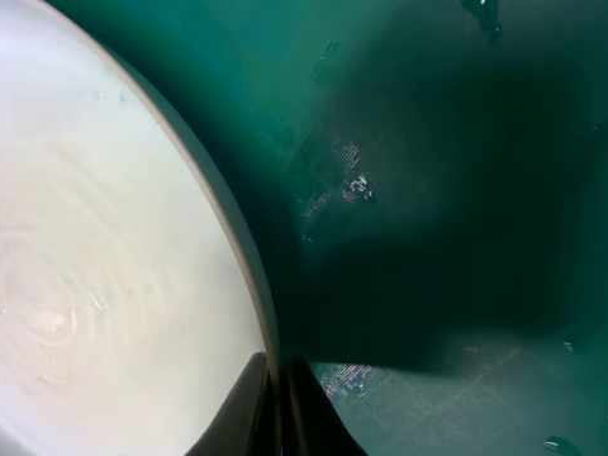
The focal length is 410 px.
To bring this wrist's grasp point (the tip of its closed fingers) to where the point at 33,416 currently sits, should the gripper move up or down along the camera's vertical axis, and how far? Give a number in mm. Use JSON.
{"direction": "down", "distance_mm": 34}

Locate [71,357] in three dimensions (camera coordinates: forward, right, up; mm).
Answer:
(127, -75, -42)

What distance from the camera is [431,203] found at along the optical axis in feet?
0.278

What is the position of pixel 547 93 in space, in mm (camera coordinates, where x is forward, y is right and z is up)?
(74, 42, 23)

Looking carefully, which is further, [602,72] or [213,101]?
[213,101]

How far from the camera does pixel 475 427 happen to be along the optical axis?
0.312ft

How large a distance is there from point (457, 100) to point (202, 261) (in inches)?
2.67

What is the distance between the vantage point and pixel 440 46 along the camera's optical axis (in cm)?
7.6

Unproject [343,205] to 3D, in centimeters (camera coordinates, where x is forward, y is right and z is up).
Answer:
(9.0, 0.9, 0.5)

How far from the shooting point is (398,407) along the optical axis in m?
0.100

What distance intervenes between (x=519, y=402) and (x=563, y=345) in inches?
0.63

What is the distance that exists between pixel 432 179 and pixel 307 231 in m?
0.029

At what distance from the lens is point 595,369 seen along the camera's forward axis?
8.4 centimetres

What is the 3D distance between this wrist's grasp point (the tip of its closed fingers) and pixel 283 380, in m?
0.003

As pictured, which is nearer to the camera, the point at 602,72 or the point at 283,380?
the point at 602,72

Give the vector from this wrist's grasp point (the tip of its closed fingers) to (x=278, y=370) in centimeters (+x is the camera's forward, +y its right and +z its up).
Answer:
(0.5, 0.0, 0.0)

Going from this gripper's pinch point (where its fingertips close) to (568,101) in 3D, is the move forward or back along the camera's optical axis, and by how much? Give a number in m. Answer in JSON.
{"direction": "back", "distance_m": 0.022}

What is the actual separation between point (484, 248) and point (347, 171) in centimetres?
3.1

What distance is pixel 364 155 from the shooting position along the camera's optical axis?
0.086m

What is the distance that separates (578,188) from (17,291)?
0.506ft

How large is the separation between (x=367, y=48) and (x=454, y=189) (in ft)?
0.105

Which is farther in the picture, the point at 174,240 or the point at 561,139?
the point at 174,240

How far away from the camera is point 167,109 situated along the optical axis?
0.316 feet

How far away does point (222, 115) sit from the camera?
9.3 centimetres

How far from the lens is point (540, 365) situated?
0.285 ft
